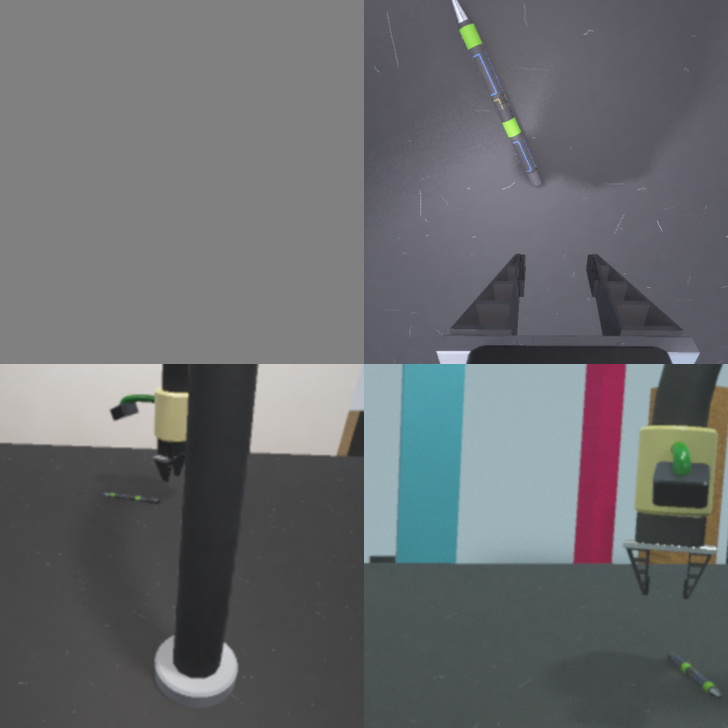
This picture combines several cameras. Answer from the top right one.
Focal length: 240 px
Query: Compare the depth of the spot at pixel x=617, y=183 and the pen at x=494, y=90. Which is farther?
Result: the spot at pixel x=617, y=183
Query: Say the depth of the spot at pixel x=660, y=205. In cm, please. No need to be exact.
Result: 18 centimetres
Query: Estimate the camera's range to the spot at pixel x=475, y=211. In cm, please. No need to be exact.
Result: 18 centimetres
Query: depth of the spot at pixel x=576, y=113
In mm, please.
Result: 151 millimetres
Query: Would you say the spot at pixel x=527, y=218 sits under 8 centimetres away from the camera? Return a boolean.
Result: false
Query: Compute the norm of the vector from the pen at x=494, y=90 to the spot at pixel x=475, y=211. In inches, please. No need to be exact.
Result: 4 inches
